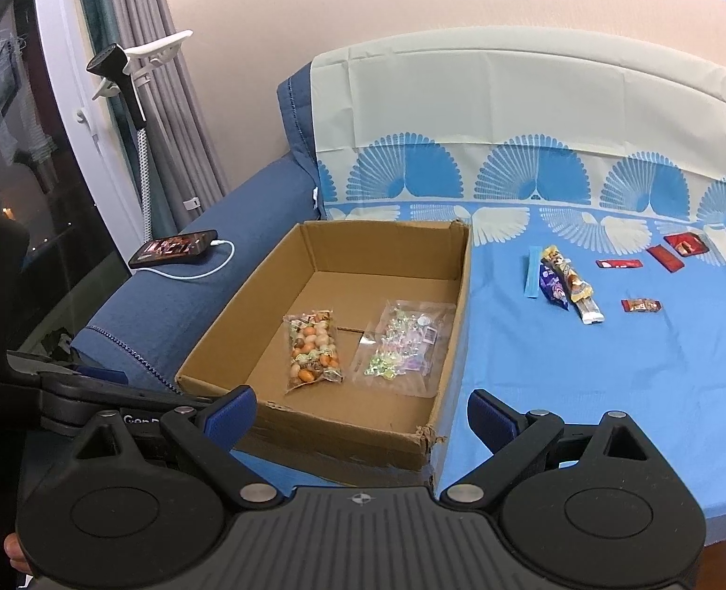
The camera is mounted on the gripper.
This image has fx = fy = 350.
Operator: How far is the light blue stick near x=533, y=273 from me, looking through this camera? Give it in millimetres. Number only.
Robot: 537
Operator: Along the viewing direction, how far away is the white stand near x=158, y=49? Give it in millimetres. Number only.
Robot: 575
Operator: At what distance from the camera does the dark phone near x=175, y=246 appear? Give it in millimetres. Number only.
Robot: 515
Operator: I'd like the distance from the camera to the open cardboard box near x=210, y=364. Give it in millimetres. Number only.
Robot: 392
Operator: Distance of the light blue stick near x=533, y=273 relative to the surface at x=597, y=260? Give it in millimetres. Number only.
Robot: 153
Operator: Checking: how far is the surface at x=231, y=57 from my camera right now? Give it in millimetres. Number only.
Robot: 864
Operator: Please compute the straight-line distance between the dark phone near x=175, y=246 and the white stand near x=158, y=49. Give it in millimetres. Number only.
Robot: 540
Operator: ok so the surface at x=227, y=403 and the surface at x=597, y=260, which one is further away from the camera in this shot
Robot: surface at x=597, y=260
